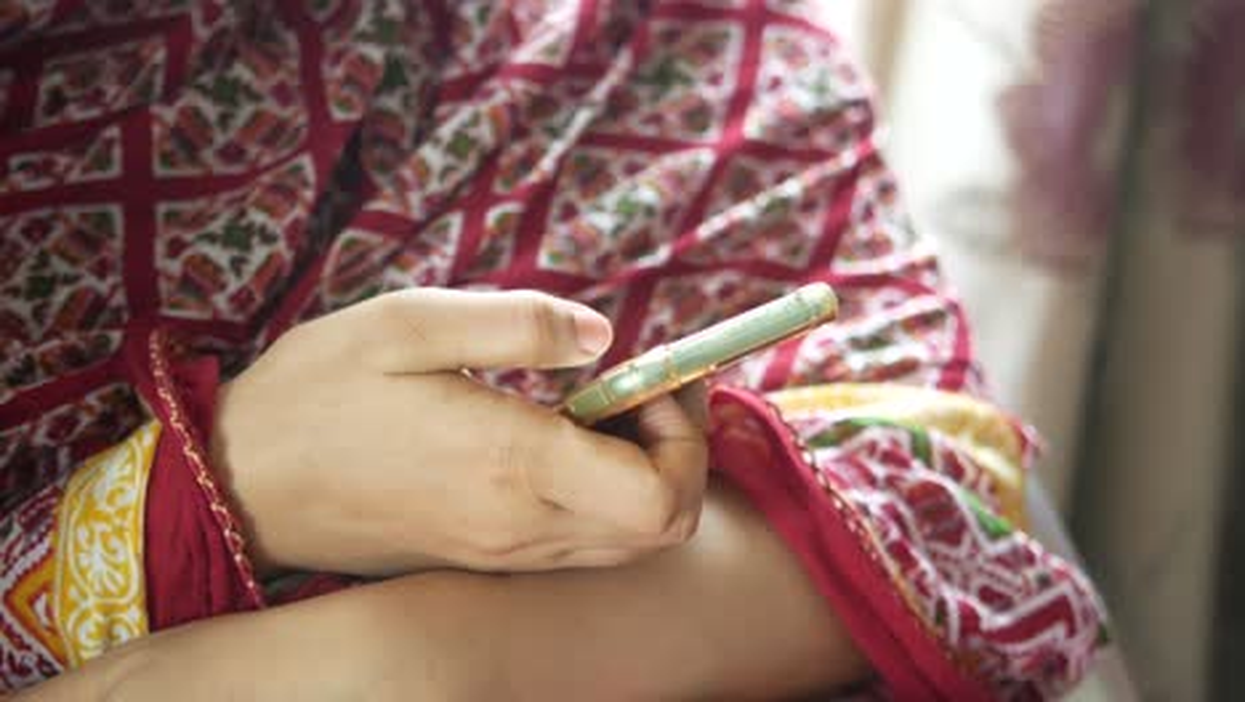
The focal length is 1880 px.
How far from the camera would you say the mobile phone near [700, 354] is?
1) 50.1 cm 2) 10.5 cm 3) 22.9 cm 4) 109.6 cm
1

